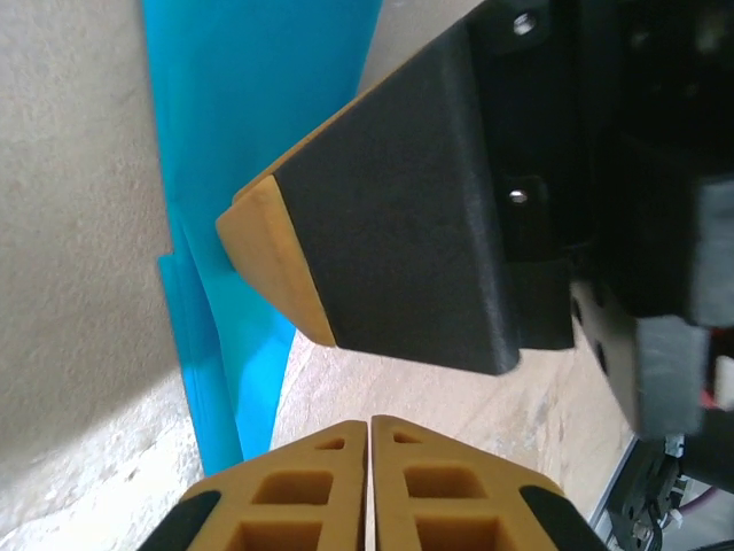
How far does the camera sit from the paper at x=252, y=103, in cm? Approximately 11.7 cm
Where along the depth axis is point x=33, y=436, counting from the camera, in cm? Approximately 9.4 cm
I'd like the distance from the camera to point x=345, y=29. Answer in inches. Approximately 5.2 in
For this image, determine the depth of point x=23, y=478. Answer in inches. Approximately 3.7 in
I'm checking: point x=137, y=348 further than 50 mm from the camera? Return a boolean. True
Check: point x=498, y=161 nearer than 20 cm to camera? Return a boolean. True
